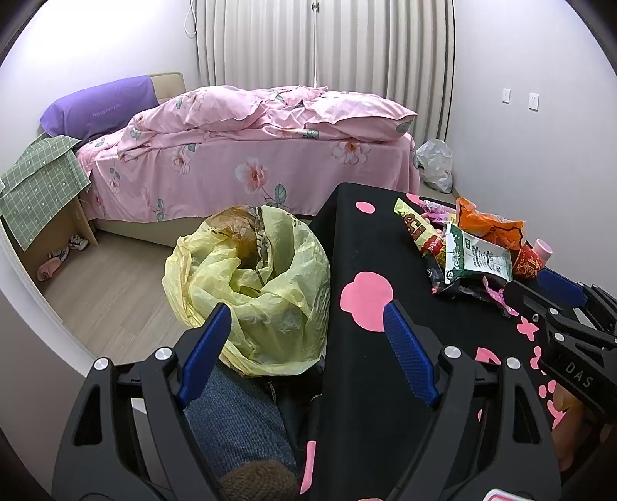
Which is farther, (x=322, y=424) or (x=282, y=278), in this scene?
(x=282, y=278)

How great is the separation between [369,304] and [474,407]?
17.2cm

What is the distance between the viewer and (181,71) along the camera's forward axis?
71.30 inches

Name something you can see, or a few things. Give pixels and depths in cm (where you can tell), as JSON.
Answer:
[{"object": "yellow trash bag", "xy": [251, 285], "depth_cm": 34.8}, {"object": "green cloth", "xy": [42, 193]}]

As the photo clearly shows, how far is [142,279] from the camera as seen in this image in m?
0.96

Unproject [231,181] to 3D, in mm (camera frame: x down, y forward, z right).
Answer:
(-222, 764, -254)

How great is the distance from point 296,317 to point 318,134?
20.88 inches

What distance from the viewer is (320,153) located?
64.7 centimetres

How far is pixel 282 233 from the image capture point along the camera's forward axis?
385mm

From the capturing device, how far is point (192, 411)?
7.36 inches

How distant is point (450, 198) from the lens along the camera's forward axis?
1.69 meters

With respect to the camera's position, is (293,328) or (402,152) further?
(402,152)

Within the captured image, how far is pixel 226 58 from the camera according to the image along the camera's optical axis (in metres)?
1.90

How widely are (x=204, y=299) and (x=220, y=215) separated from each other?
18.5cm

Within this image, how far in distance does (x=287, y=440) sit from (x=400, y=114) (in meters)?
0.69

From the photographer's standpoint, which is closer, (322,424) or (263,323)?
(322,424)

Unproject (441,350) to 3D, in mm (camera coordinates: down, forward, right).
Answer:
(38, 69, 49)

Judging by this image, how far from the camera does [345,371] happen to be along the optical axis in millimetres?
194
